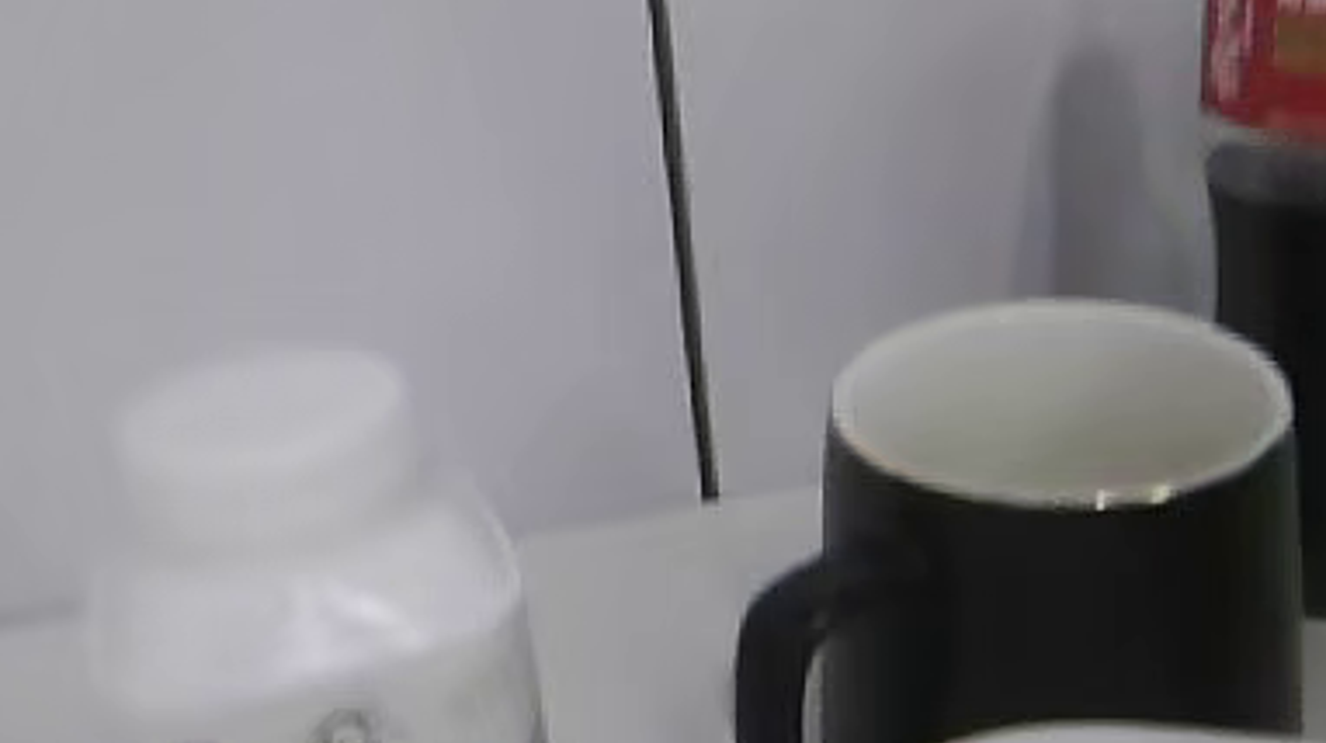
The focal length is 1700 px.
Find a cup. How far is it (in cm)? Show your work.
Position in the image: (1095, 501)
Edge pixels: (748, 618), (1292, 479)
Size in pixels = √((1292 − 748)² + (618 − 479)²) = 561 px
Physical size ≈ 9.4 cm
Distance = focal length × physical size / size in pixels = 1700 × 9.4 / 561 = 28.5 cm
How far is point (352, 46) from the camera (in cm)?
38.0
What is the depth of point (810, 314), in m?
0.442
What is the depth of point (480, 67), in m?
0.390
